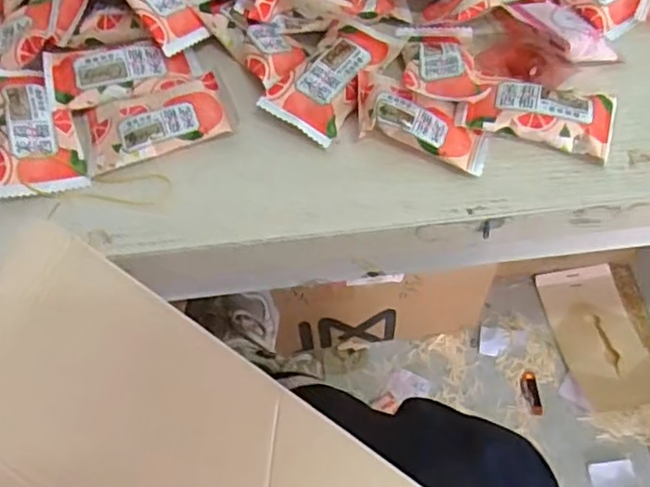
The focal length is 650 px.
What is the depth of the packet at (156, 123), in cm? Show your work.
Opposite edges: (88, 144), (228, 100)
Physical span: about 7.0 cm
Span in pixels = sqrt((228 - 88)^2 + (144 - 100)^2) = 147 px
Depth = focal length * physical span / span in pixels = 650 * 7.0 / 147 = 31.0 cm
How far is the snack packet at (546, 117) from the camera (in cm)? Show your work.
Opposite edges: (456, 103), (611, 142)
Physical span: about 7.5 cm
Span in pixels = sqrt((611 - 456)^2 + (142 - 103)^2) = 160 px
Depth = focal length * physical span / span in pixels = 650 * 7.5 / 160 = 30.5 cm
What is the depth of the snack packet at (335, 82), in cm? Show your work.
Opposite edges: (385, 22), (301, 132)
Physical span: about 6.8 cm
Span in pixels = sqrt((385 - 301)^2 + (132 - 22)^2) = 138 px
Depth = focal length * physical span / span in pixels = 650 * 6.8 / 138 = 32.0 cm
